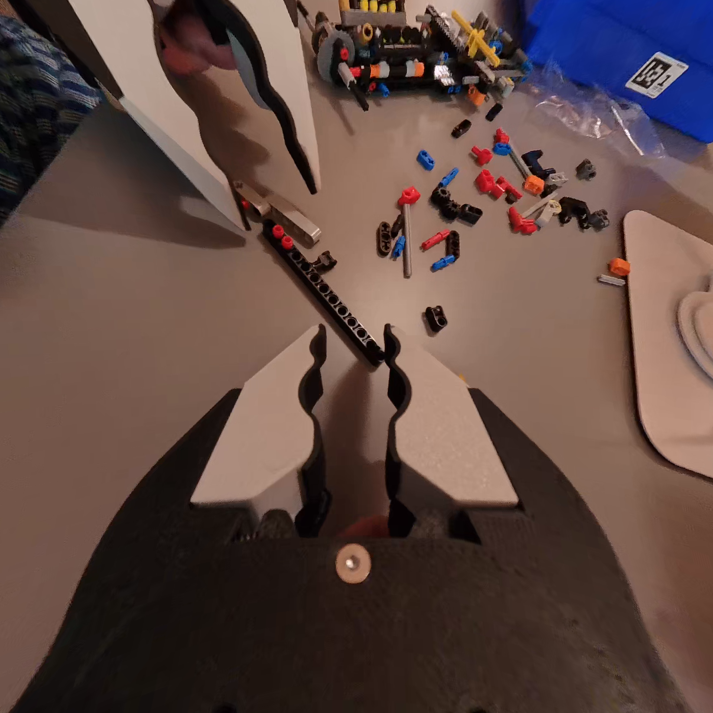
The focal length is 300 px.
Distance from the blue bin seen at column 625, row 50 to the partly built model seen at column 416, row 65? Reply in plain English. Around 23.7 centimeters, point to point.
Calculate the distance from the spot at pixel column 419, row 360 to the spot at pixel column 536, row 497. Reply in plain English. Just about 5.4 centimeters.
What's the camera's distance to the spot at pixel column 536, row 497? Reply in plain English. About 6.4 centimeters from the camera.
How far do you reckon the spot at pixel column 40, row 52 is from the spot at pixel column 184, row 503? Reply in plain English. The distance is about 30.6 centimeters.
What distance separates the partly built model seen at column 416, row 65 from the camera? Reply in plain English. The depth is 22.9 centimeters.
